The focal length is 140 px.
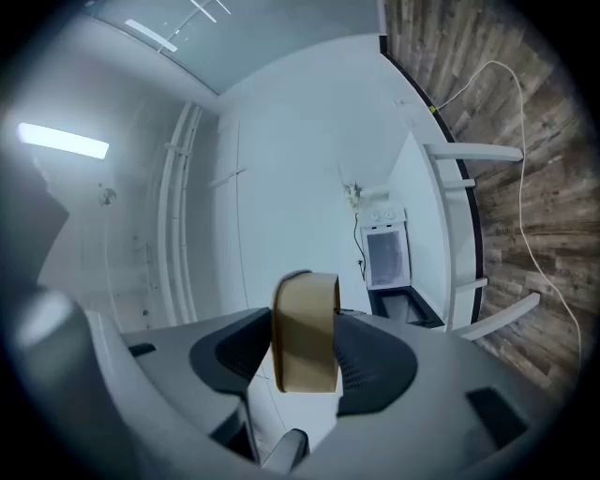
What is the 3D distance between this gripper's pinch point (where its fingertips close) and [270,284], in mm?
1412

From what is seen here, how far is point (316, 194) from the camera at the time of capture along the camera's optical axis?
1.220 metres

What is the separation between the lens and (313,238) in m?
1.233

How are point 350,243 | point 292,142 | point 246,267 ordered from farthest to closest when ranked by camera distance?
point 246,267 > point 292,142 > point 350,243

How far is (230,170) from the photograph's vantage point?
5.521 ft

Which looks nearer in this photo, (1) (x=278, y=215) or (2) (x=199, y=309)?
(1) (x=278, y=215)

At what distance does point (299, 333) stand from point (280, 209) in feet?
4.361

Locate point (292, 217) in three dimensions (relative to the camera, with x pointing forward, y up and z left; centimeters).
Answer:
(131.2, 19.8, 7.3)

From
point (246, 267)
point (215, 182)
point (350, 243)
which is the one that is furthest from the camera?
point (215, 182)

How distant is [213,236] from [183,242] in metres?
0.418

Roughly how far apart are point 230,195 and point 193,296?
1422 millimetres

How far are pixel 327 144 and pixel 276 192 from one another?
68.2cm

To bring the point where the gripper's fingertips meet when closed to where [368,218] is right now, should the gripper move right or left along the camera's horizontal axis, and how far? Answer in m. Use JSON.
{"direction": "right", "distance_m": 0.384}

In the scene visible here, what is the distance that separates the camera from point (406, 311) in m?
0.489

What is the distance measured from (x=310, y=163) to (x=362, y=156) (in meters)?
0.469

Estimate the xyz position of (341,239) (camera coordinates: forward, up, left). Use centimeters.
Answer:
(113.8, -1.2, -33.7)

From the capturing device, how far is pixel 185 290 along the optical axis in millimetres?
1417

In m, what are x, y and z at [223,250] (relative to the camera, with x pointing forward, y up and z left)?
(1.712, -0.166, 1.009)

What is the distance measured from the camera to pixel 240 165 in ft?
5.268

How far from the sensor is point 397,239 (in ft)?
2.350

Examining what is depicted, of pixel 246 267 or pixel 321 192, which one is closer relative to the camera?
pixel 321 192

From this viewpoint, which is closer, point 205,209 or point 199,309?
point 199,309

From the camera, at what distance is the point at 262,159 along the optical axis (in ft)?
4.795

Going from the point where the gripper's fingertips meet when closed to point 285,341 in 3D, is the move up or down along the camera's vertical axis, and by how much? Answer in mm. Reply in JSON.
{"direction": "down", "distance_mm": 27}

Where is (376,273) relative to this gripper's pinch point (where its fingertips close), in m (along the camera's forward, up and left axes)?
(0.646, -0.152, -0.446)

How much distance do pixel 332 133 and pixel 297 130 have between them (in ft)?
1.286

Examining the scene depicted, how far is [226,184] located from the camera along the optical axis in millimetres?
1718
